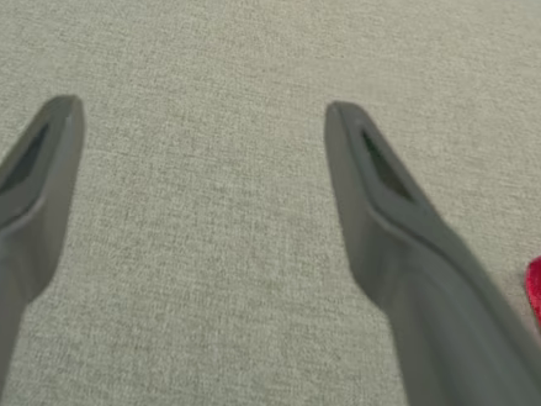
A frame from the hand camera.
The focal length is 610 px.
Which is farther away in this picture, the spot at column 456, row 205 or the spot at column 349, row 178?
(a) the spot at column 456, row 205
(b) the spot at column 349, row 178
Answer: (a)
Find the distance between the spot at column 259, row 290 and the camera.
(a) 21.8 cm
(b) 46.0 cm
Answer: (a)
Say the depth of the spot at column 301, row 185.
(a) 45.4 cm
(b) 25.2 cm
Answer: (b)
how much deeper in the frame is the spot at column 28, row 57 than the spot at column 259, row 338
(a) 5.0 cm
(b) 3.1 cm
(c) 1.9 cm
Answer: (a)
how far apart the spot at column 259, row 338 and the spot at column 456, row 205
(a) 17.3 cm
(b) 11.0 cm
Answer: (b)
What's the range from the camera to the spot at column 470, row 184?
(a) 49.0 cm
(b) 27.9 cm
(c) 86.2 cm
Answer: (b)
Distance from the spot at column 259, row 290 to the spot at column 470, row 184?
(a) 20.6 cm
(b) 6.4 cm
(c) 11.5 cm
Answer: (c)
